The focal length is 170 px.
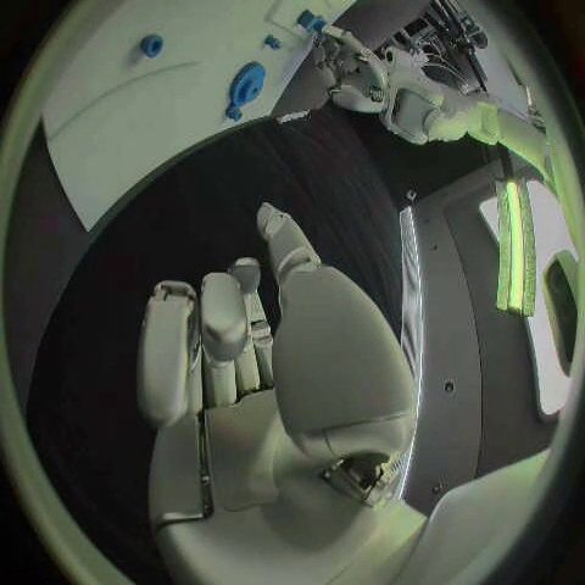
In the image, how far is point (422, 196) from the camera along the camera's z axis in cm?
208.6

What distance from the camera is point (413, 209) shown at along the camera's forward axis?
2.152 metres

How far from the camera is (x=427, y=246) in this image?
1.722m

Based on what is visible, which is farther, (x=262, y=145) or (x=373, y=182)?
(x=373, y=182)

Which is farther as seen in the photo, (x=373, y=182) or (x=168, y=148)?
(x=373, y=182)

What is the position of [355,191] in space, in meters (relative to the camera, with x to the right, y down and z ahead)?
(0.623, -0.741, 1.352)

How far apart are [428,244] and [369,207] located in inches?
43.05

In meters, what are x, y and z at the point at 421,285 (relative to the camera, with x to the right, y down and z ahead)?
(1.607, -0.057, 1.611)

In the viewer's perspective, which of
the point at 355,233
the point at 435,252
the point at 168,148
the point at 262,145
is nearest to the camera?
the point at 168,148

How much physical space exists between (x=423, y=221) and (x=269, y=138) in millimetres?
2420

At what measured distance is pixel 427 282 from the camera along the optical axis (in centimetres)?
155.9

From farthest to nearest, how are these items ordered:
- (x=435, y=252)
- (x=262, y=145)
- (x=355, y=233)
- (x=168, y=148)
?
(x=435, y=252) > (x=355, y=233) > (x=262, y=145) > (x=168, y=148)

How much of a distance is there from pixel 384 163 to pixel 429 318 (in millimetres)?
2003

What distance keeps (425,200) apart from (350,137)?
1.558 metres

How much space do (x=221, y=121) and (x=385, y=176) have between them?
2917 millimetres

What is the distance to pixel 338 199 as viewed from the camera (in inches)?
44.76

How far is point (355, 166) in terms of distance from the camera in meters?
1.501

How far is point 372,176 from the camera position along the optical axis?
1.806m

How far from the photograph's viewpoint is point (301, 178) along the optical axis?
0.920 meters

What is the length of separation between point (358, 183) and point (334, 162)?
391mm

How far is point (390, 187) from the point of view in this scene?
7.358 feet

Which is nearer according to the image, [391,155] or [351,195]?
[351,195]

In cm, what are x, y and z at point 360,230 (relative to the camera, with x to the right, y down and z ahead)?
(59.7, -40.3, 125.7)
